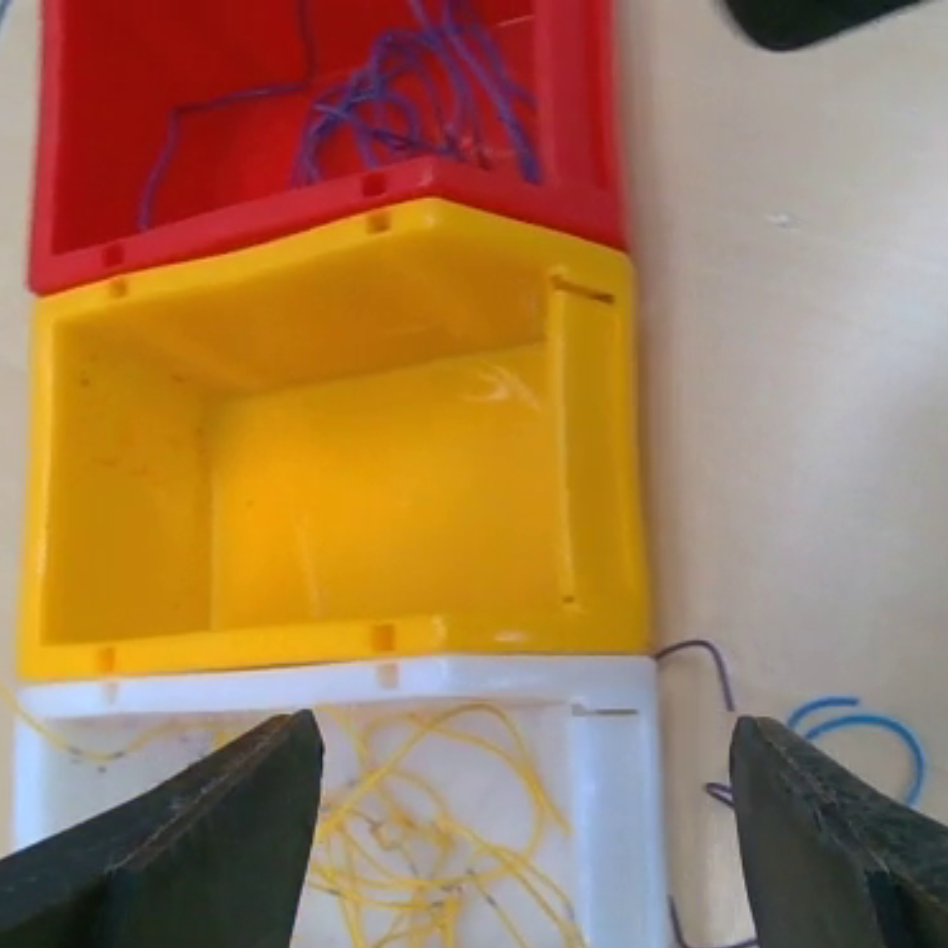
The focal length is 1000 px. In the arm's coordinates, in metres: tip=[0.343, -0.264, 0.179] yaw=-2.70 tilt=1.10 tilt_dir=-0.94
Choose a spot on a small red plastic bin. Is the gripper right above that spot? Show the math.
Small red plastic bin: pixel (179, 102)
Spot straight below the gripper: (731, 762)
Gap right in the image ≈ -0.187 m
Gap up in the image ≈ 0.243 m
Image right, in the arm's axes = (cos(yaw), sin(yaw)) = (cos(-2.70), sin(-2.70)) = (-0.904, -0.427)
Image up, in the arm's axes = (-sin(yaw), cos(yaw)) = (0.427, -0.904)
Move = gap right * image right + gap up * image up = -0.187 * (-0.904, -0.427) + 0.243 * (0.427, -0.904) = (0.273, -0.140) m
New position = tip + move = (0.343, -0.264) + (0.273, -0.140) = (0.616, -0.404) m
Distance to move = sqrt(0.273^2 + (-0.140)^2) = 0.307 m
Lined up (within 0.02 m)? 0.307 >= 0.02, so no
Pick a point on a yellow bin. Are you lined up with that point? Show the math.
Yellow bin: pixel (336, 443)
Spot straight below the gripper: (731, 762)
Gap right in the image ≈ -0.134 m
Gap up in the image ≈ 0.114 m
Image right, in the arm's axes = (cos(yaw), sin(yaw)) = (cos(-2.70), sin(-2.70)) = (-0.904, -0.427)
Image up, in the arm's axes = (-sin(yaw), cos(yaw)) = (0.427, -0.904)
Move = gap right * image right + gap up * image up = -0.134 * (-0.904, -0.427) + 0.114 * (0.427, -0.904) = (0.170, -0.046) m
New position = tip + move = (0.343, -0.264) + (0.170, -0.046) = (0.513, -0.310) m
Distance to move = sqrt(0.170^2 + (-0.046)^2) = 0.176 m
Lined up (within 0.02 m)? 0.176 >= 0.02, so no
